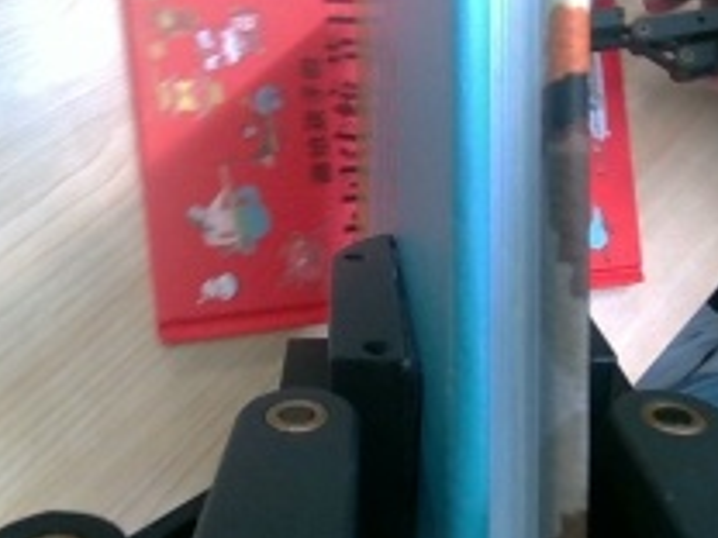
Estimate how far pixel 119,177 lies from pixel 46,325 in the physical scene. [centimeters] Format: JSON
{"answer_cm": 6.5}
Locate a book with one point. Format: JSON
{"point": [505, 222]}
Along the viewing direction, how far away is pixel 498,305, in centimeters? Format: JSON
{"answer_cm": 6.4}
